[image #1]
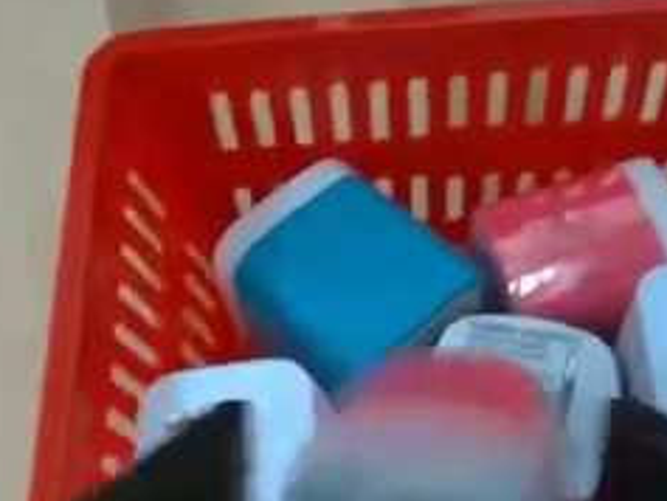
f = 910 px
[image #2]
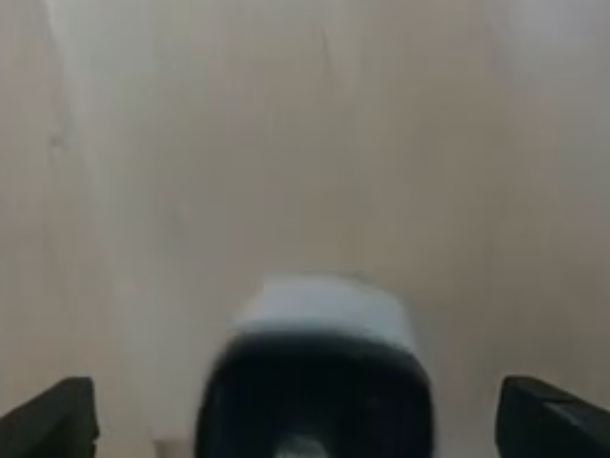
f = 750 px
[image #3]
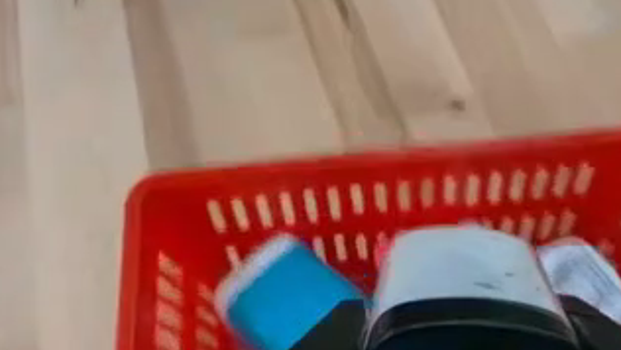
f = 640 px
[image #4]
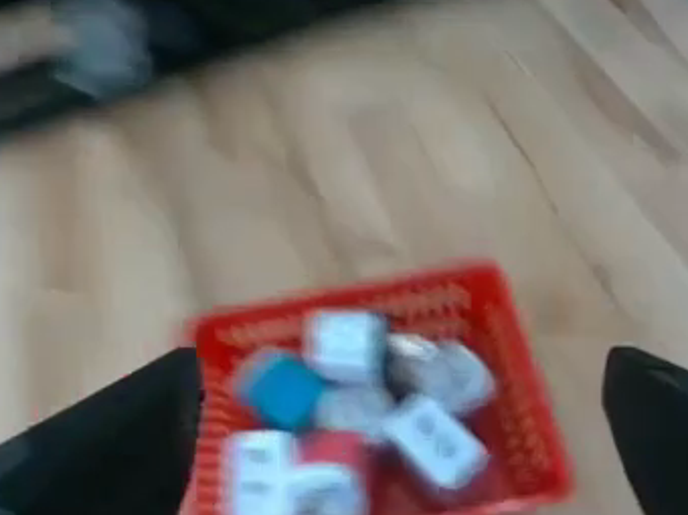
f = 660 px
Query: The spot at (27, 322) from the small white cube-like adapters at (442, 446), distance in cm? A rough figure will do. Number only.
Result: 26
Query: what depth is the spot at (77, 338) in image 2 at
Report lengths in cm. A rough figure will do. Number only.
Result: 13
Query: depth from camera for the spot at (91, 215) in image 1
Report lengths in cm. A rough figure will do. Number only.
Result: 14
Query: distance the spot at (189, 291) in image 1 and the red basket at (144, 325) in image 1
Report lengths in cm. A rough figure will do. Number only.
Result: 2
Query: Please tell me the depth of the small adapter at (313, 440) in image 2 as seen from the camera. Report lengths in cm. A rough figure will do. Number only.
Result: 9
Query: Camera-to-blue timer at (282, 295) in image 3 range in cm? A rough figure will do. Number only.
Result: 18
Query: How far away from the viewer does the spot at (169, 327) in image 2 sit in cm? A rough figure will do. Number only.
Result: 13
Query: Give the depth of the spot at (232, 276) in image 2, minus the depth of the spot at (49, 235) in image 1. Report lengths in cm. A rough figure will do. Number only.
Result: -8
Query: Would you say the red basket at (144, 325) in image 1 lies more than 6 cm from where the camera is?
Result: Yes.
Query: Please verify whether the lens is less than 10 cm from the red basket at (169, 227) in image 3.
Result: No.
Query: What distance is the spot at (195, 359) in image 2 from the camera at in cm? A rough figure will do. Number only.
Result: 13
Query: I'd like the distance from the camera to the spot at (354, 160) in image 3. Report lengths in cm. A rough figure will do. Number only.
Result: 18
